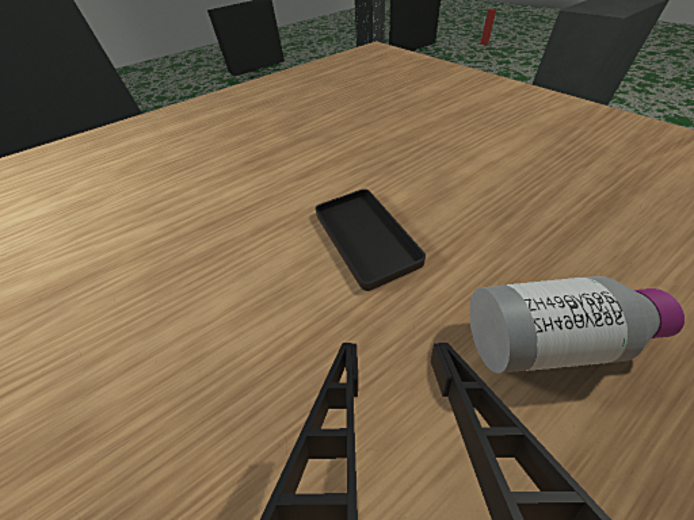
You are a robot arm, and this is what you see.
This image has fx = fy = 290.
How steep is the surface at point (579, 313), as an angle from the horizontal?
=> 17 deg.
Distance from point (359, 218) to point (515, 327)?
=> 175 mm.
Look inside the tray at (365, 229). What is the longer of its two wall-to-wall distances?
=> 109 mm.
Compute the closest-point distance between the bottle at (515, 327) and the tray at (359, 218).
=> 53 mm.
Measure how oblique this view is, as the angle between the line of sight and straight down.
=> 40 deg.
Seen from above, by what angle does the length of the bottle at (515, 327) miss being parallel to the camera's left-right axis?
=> 4 deg.
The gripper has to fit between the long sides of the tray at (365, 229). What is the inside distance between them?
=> 58 mm.
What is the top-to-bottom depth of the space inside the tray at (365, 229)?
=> 8 mm.
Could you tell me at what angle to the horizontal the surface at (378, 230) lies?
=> 0 deg.
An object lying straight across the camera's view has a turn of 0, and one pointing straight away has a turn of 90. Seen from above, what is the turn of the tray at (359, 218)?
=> 65 deg.
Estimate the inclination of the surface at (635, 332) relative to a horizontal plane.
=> 45 deg.
